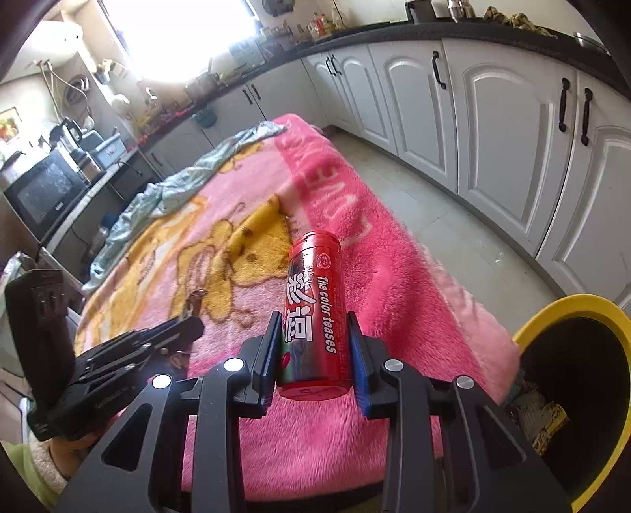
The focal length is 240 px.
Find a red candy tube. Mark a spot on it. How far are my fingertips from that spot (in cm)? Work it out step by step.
Where the fingertips would meet: at (315, 326), depth: about 12.9 cm
Red candy tube: at (313, 311), depth: about 10.3 cm
Forward = object depth - fingertip depth = 10.3 - 12.9 = -2.6 cm
Right of the fingertips: about -0.1 cm
Down from the fingertips: about -1.4 cm
Straight-line distance = sqrt(forward^2 + right^2 + down^2) = sqrt((-2.6)^2 + (-0.1)^2 + (-1.4)^2) = 3.0 cm
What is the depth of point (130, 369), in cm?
10.1
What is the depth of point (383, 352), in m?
0.09
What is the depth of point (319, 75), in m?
1.22
